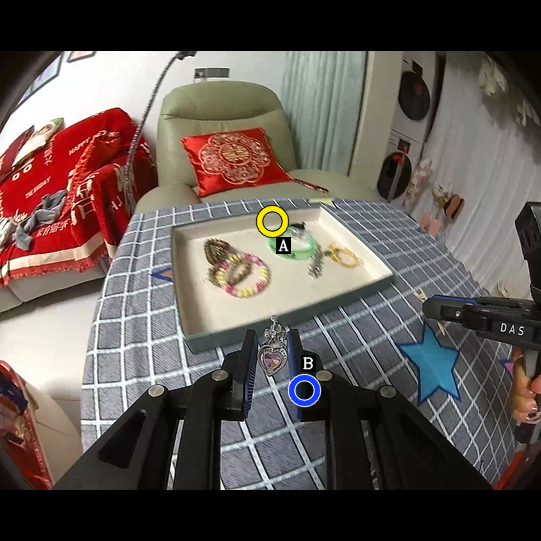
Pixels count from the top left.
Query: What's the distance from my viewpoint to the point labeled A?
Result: About 374 mm.
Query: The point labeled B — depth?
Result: About 73 mm.
